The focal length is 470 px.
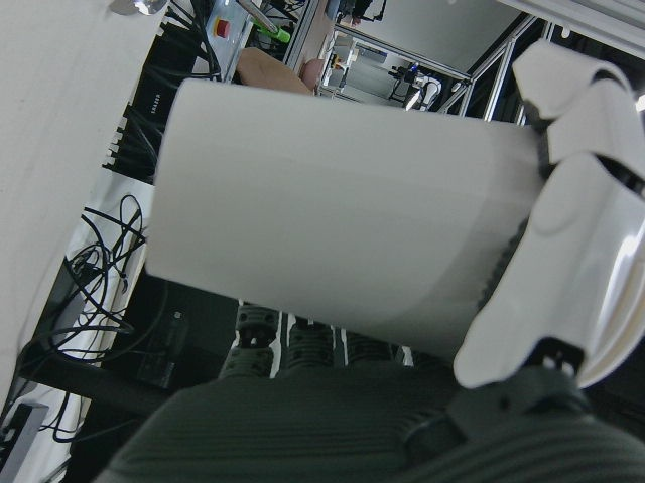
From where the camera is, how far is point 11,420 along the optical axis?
632 mm

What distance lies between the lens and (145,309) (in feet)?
2.10

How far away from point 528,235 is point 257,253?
64mm

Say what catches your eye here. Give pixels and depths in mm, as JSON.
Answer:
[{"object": "white cup", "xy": [342, 231], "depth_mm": 110}]

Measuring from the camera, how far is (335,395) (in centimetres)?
8.8

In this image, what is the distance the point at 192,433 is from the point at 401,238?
0.194 ft

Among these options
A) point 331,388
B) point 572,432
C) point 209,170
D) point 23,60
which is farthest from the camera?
point 23,60

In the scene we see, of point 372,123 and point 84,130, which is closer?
point 372,123

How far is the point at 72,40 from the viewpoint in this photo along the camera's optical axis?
353mm

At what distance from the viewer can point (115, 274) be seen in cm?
80.1

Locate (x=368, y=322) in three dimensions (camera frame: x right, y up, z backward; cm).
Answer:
(1.2, -2.0, -12.3)

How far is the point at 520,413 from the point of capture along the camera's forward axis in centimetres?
6.9

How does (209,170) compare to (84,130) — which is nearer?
(209,170)

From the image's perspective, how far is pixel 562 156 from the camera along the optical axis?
8.1 cm

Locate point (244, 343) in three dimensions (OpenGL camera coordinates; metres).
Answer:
(-0.024, -0.030, -0.143)

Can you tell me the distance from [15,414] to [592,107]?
0.77m

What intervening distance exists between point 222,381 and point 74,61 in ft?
1.20

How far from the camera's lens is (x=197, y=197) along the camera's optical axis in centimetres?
11.6
